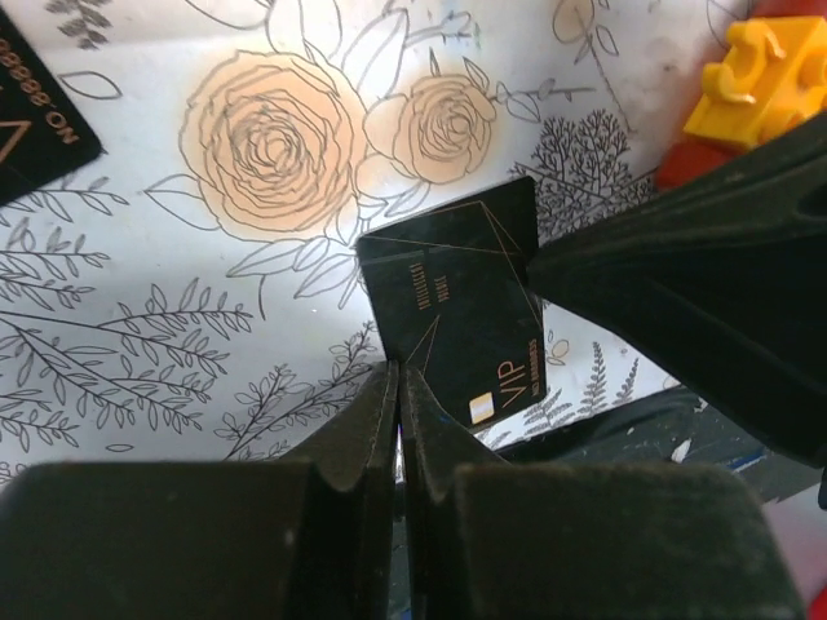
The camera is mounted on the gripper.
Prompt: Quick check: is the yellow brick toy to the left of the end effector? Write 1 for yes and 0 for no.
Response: 0

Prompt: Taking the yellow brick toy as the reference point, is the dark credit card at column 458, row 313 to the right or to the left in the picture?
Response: Left

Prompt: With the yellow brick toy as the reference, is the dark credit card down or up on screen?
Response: Down

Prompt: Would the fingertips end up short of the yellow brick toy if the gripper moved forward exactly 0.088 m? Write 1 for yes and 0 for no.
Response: 0

